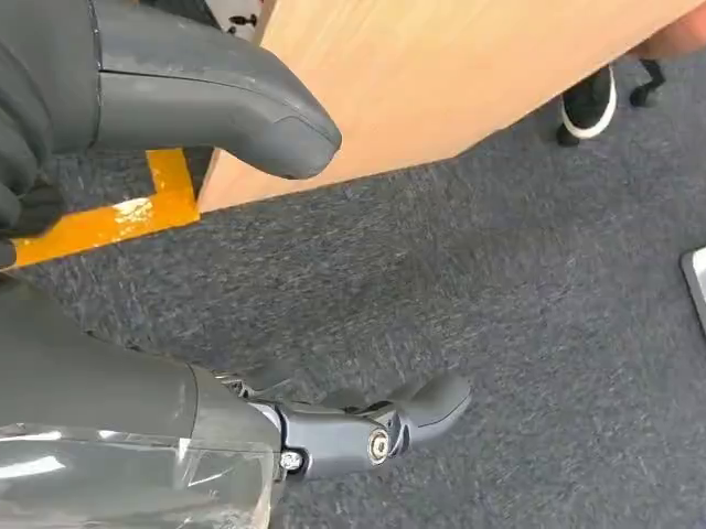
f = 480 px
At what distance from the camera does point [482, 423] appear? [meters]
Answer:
0.983 m.
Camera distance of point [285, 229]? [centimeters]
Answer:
89.9 cm.
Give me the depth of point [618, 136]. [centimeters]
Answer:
127.7 cm.
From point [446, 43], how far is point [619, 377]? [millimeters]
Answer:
978 mm.
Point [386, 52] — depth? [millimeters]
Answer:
469 mm.
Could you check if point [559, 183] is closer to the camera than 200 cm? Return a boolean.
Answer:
True
